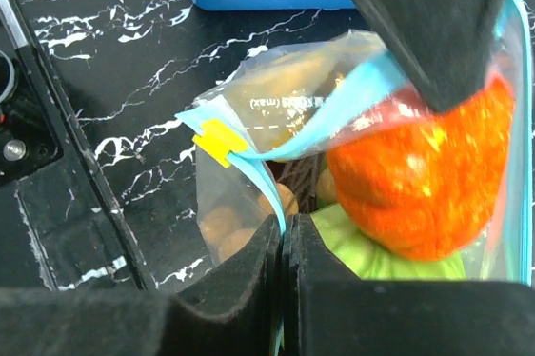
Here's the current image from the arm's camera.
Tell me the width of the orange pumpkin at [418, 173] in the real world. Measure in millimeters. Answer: 57 millimeters
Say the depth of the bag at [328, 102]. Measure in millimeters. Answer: 130 millimeters
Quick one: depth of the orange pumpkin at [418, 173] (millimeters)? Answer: 128 millimeters
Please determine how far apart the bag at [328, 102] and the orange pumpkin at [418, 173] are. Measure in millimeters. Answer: 36 millimeters
